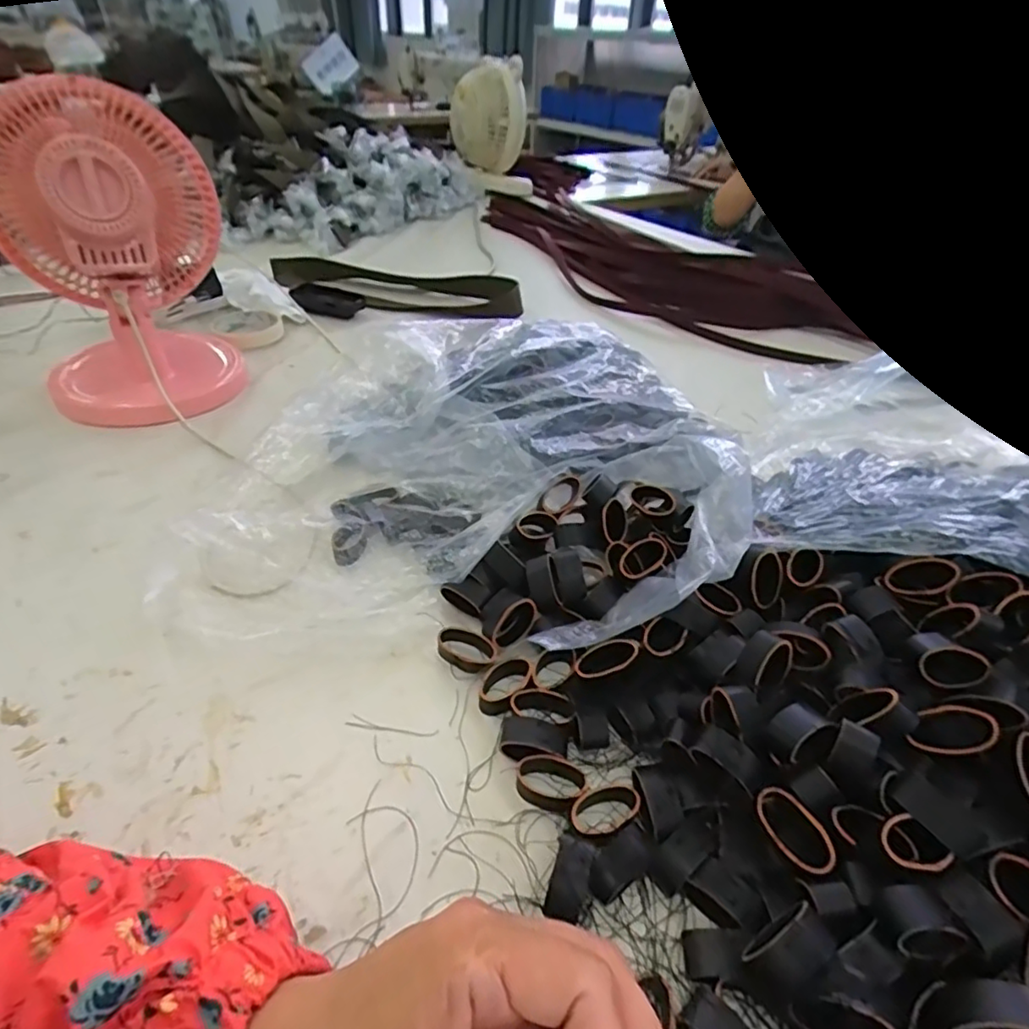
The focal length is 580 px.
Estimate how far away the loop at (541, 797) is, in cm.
32.7
